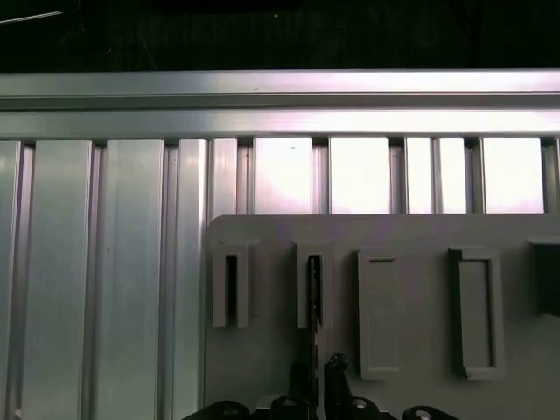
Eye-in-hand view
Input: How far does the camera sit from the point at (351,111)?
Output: around 18.0 centimeters
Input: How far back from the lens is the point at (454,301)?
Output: around 16.6 centimeters
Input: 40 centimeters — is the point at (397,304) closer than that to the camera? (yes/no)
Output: yes
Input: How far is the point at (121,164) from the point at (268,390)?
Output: around 13.6 centimeters
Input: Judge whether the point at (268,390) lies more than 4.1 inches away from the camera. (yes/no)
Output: yes
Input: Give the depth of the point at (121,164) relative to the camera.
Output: around 17.9 centimeters
